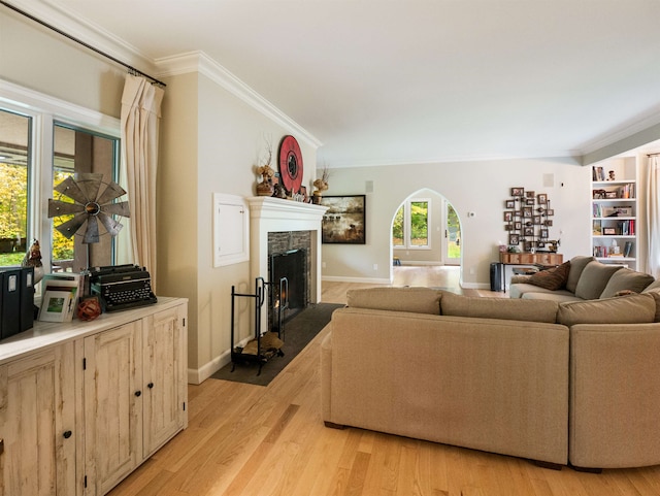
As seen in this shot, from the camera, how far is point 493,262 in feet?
21.8

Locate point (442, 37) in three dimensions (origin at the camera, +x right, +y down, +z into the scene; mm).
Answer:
(836, -1557, 2512)

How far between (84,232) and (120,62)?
4.43 feet

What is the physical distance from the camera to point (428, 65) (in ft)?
9.66

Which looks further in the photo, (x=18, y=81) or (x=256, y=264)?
(x=256, y=264)

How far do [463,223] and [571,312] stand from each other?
17.2ft

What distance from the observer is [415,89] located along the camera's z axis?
136 inches

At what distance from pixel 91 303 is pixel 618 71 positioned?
14.7ft

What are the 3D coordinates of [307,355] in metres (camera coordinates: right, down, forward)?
(-0.22, 1.08, 3.41)

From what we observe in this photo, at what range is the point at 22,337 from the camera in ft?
4.60

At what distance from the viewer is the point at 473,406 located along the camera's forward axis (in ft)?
6.08

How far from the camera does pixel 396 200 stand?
7.15m

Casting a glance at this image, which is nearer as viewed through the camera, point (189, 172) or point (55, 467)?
point (55, 467)

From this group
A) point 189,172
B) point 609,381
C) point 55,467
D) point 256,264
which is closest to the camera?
point 55,467

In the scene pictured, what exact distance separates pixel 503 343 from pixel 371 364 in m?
0.73

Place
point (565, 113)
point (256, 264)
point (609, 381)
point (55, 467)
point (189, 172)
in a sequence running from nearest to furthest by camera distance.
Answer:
point (55, 467) < point (609, 381) < point (189, 172) < point (256, 264) < point (565, 113)

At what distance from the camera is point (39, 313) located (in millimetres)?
1646

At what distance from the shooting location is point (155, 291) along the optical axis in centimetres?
276

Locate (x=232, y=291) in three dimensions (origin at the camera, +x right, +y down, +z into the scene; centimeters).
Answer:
(-89, 40, 310)

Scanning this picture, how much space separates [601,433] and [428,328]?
3.17 feet

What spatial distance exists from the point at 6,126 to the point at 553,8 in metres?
3.44

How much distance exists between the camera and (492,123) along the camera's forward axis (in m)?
4.63

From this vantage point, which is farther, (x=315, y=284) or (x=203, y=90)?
(x=315, y=284)
